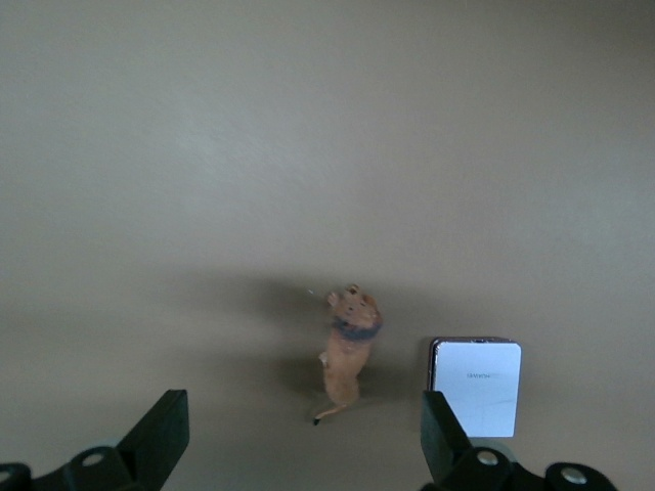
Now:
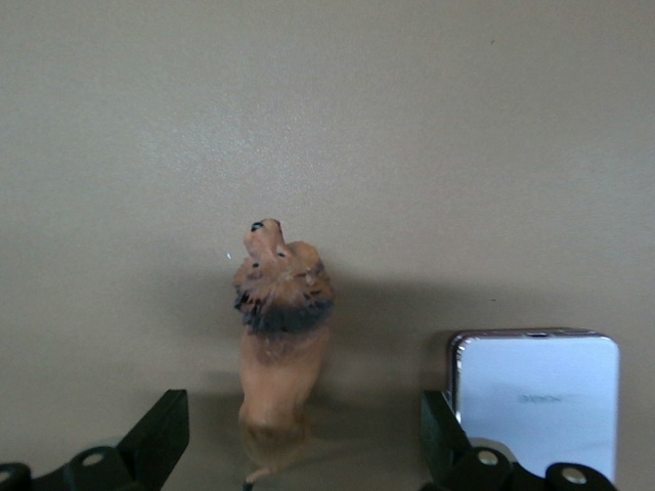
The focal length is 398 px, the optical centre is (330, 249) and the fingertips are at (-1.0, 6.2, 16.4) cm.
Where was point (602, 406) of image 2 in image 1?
[511, 380]
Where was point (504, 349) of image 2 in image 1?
[460, 348]
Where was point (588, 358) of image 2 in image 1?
[506, 354]
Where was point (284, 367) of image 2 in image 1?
[355, 355]
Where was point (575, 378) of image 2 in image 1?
[498, 365]
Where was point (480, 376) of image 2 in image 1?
[447, 363]
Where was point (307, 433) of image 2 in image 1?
[357, 390]
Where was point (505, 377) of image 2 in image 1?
[460, 364]
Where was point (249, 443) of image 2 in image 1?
[334, 392]
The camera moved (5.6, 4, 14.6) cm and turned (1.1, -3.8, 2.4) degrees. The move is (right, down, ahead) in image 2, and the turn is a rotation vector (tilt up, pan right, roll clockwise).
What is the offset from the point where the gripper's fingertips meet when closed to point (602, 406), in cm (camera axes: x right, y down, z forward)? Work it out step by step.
Same point in image 1: (511, 380)
Lens distortion: small
Corrected for the turn = (511, 380) rotated by (-1.1, 3.8, -2.4) degrees = (551, 385)
Shift in x = 551 - 602 = -51 px
Pixels from centre = 551 - 330 = 221 px
Depth = (focal length × move right - pixels from centre × move ahead) / shift = (398 × 5.6 - 221 × 14.6) / (-51) = (2228.8 - 3226.6) / (-51) = -997.8 / (-51) = 19.6 cm
Right of the camera = (x - centre x) × depth / focal length = (602 - 330) × 19.6 / 398 = 13.4 cm
Down from the camera = (y - centre y) × depth / focal length = (406 - 249) × 19.6 / 398 = 7.7 cm
From the fingertips = (right, down, depth) - fingertips = (13.4, 7.7, 19.6) - (-1.0, 6.2, 16.4) = (14.4, 1.5, 3.2) cm
If I closed now, would that point be between the fingertips? no
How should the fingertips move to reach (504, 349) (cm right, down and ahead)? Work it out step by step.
Same point in image 1: (460, 348)
Lens distortion: small
Corrected for the turn = (460, 348) rotated by (-1.1, 3.8, -2.4) degrees = (495, 352)
Shift in x = 495 - 504 = -9 px, too small to triangulate
Depth by eye ≈ 18.5 cm
Right of the camera = (x - centre x) × depth / focal length = (504 - 330) × 18.5 / 398 = 8.1 cm
Down from the camera = (y - centre y) × depth / focal length = (349 - 249) × 18.5 / 398 = 4.6 cm
From the fingertips = (right, down, depth) - fingertips = (8.1, 4.6, 18.5) - (-1.0, 6.2, 16.4) = (9.1, -1.6, 2.1) cm
If I closed now, would that point be between the fingertips? no
